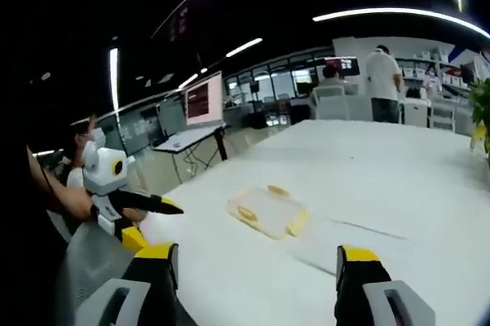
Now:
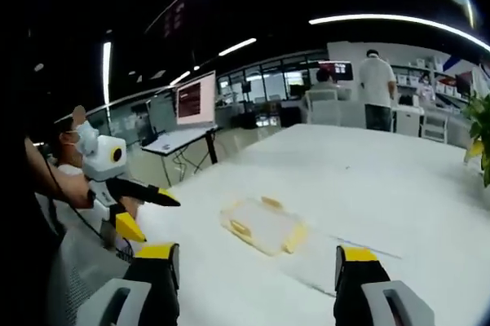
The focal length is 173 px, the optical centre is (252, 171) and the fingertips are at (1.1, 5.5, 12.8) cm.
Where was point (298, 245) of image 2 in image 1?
[302, 230]
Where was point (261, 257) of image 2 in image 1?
[266, 240]
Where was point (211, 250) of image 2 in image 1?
[218, 236]
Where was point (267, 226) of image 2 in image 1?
[272, 212]
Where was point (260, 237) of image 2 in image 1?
[266, 222]
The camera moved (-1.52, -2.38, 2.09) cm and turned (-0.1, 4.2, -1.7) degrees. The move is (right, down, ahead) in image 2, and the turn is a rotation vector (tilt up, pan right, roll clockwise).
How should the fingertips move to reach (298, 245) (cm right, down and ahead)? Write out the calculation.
Same point in image 1: (302, 230)
Lens distortion: too large to triangulate
Depth ~ 28.3 cm
Right of the camera ~ 8.4 cm
Down from the camera ~ 13.3 cm
Offset = (right, down, depth) - fingertips = (8.4, 13.3, 28.3) - (1.1, 5.5, 12.8) = (7.3, 7.8, 15.5) cm
If I closed now, would that point be between the fingertips? no
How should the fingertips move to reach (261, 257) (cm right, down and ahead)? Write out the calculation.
Same point in image 1: (266, 240)
Lens distortion: too large to triangulate
Depth ~ 27.5 cm
Right of the camera ~ 1.6 cm
Down from the camera ~ 14.9 cm
Offset = (right, down, depth) - fingertips = (1.6, 14.9, 27.5) - (1.1, 5.5, 12.8) = (0.5, 9.4, 14.7) cm
If I closed now, would that point be between the fingertips? no
